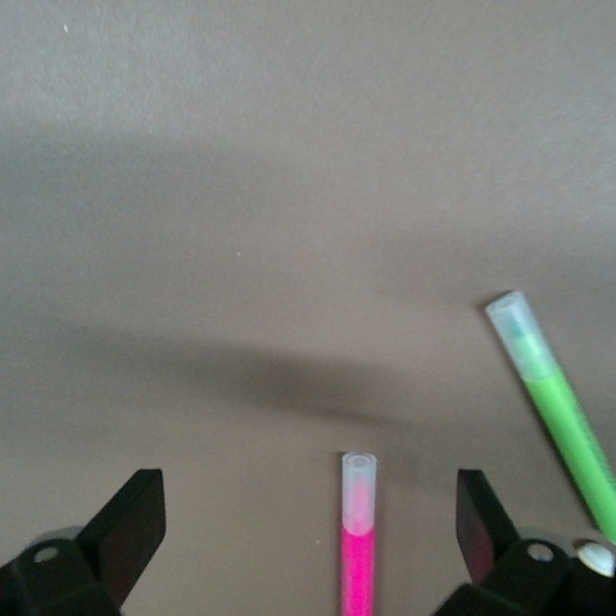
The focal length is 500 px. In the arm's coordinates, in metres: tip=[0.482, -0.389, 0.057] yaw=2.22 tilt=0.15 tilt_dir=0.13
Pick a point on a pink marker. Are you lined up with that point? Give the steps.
Pink marker: at (357, 465)
Going straight down, the gripper lands at: (330, 418)
Gap right in the picture ≈ 0.012 m
Gap up in the picture ≈ -0.022 m
Picture right, in the arm's axes = (cos(yaw), sin(yaw)) = (cos(2.22), sin(2.22)) = (-0.605, 0.797)
Picture up, in the arm's axes = (-sin(yaw), cos(yaw)) = (-0.797, -0.605)
Move = gap right × picture right + gap up × picture up = 0.012 × (-0.605, 0.797) + (-0.022) × (-0.797, -0.605) = (0.010, 0.023) m
Goal = tip + move = (0.482, -0.389) + (0.010, 0.023) = (0.492, -0.366) m
Length of the move = √(0.010² + 0.023²) = 0.025 m
Lined up (within 0.02 m)? 0.025 ≥ 0.02, so no
